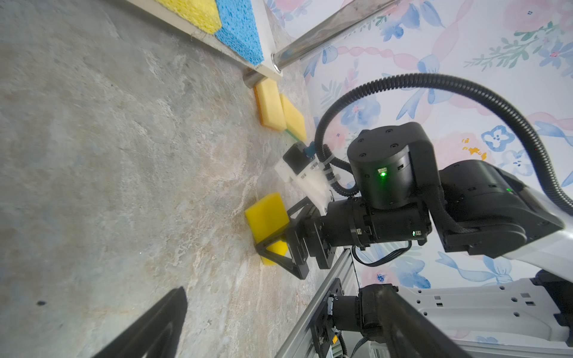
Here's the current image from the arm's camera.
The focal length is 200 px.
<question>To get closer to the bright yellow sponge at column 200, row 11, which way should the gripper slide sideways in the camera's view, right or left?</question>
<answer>left</answer>
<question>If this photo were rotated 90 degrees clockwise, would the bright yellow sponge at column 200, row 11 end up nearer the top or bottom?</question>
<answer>top</answer>
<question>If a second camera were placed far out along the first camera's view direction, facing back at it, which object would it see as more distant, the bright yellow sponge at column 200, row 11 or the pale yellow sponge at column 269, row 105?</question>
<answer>the bright yellow sponge</answer>
